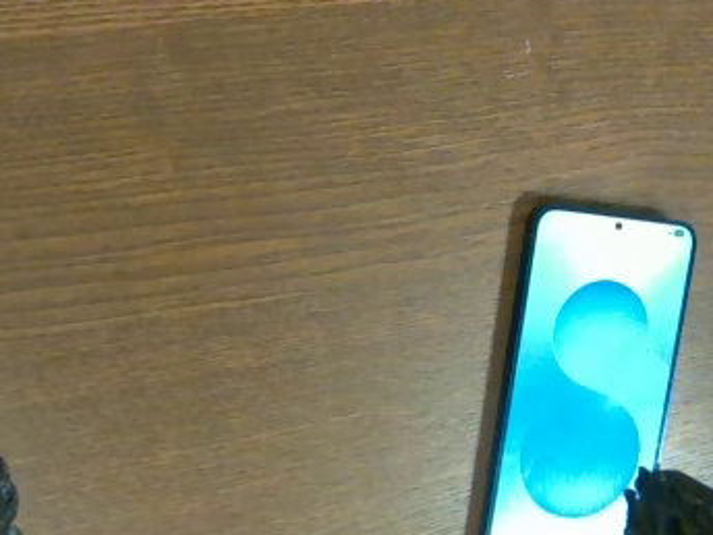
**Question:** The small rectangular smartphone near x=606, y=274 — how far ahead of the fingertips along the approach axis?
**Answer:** 17.8 cm

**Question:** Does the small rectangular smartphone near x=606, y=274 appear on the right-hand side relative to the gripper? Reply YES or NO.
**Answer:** YES

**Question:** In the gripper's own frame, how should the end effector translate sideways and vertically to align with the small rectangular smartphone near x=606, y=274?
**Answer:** right by 11.4 cm, down by 5.5 cm

